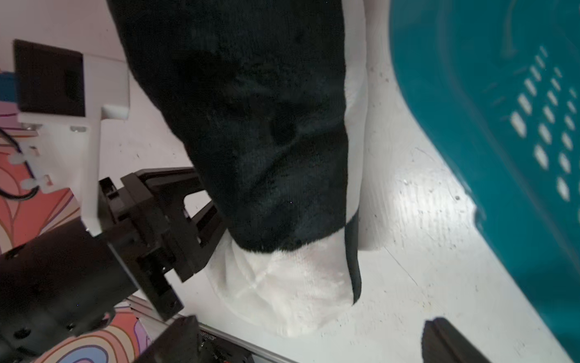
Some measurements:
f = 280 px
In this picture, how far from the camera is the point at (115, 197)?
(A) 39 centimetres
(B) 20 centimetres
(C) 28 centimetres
B
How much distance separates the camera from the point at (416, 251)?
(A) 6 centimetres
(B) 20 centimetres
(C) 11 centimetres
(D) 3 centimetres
B
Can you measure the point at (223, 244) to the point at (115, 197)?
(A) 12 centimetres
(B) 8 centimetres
B
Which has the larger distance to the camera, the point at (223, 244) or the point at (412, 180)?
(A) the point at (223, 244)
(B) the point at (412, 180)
A
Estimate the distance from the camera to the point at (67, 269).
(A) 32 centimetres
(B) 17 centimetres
B
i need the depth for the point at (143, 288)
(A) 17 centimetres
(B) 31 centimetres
A
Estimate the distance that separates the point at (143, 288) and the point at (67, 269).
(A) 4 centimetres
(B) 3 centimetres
A
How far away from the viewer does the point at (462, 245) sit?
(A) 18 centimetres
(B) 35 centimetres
A
